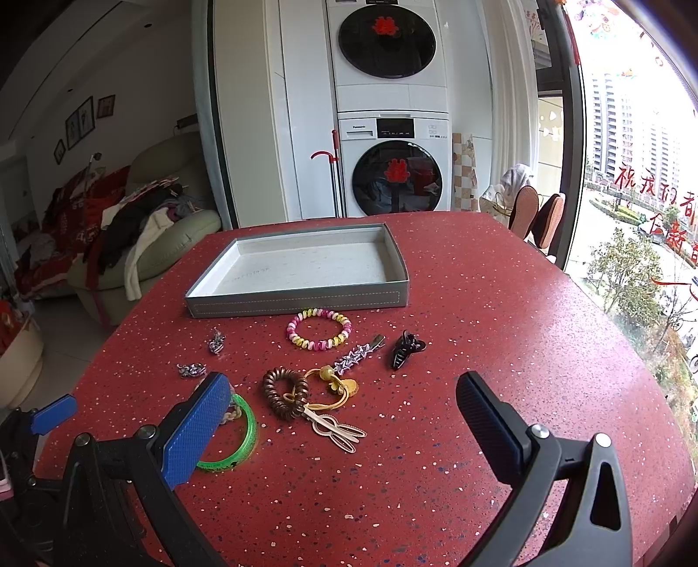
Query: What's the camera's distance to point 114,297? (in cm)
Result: About 98.5 cm
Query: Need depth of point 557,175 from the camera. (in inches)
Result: About 59.2 in
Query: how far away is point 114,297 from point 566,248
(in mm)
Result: About 2233 mm
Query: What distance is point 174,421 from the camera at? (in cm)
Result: About 6.9 cm
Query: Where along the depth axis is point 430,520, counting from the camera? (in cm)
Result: About 12.3 cm
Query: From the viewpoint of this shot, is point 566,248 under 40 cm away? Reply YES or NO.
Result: NO
